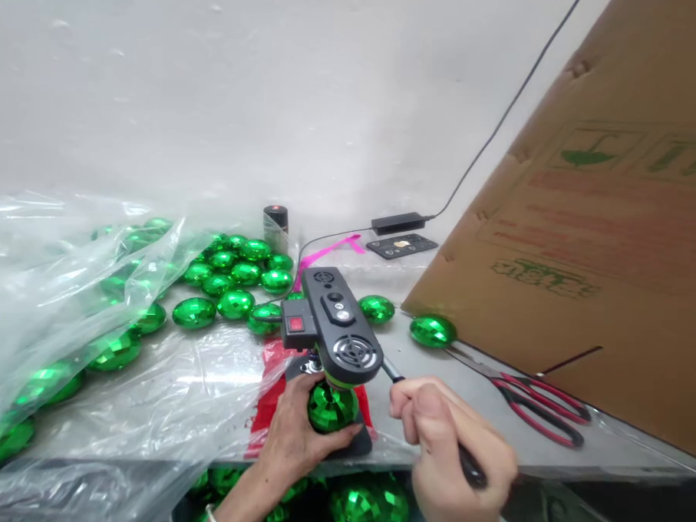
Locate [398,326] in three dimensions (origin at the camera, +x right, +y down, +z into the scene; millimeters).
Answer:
(99, 178, 530)

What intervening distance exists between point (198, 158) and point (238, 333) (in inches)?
22.30

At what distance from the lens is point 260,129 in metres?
0.531

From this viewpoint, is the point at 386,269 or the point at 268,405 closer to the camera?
the point at 268,405

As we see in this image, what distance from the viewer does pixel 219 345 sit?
407 mm

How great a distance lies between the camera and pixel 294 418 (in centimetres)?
28.1

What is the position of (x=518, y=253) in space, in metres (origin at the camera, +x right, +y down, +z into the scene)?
(0.229, -0.014, 0.383)

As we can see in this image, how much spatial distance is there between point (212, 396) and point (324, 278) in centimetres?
30.4

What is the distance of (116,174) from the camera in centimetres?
50.6

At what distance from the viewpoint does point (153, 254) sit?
1.029 ft

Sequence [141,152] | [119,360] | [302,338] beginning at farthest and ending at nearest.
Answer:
[141,152] → [119,360] → [302,338]

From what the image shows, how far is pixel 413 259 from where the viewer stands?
0.572 meters

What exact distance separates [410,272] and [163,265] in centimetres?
46.0

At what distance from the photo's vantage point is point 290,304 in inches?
9.91

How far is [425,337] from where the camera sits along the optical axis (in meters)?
0.467

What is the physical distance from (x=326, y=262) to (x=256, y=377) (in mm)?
291

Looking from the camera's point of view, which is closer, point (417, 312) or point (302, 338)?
point (302, 338)

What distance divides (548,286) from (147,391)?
0.615 m

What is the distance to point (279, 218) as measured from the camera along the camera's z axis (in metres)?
0.552

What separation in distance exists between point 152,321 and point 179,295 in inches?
4.70

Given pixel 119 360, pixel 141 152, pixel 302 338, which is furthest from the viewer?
pixel 141 152

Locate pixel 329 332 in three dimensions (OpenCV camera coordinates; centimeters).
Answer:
(-1.8, 8.4, 21.7)

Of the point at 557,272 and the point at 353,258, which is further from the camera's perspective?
the point at 353,258
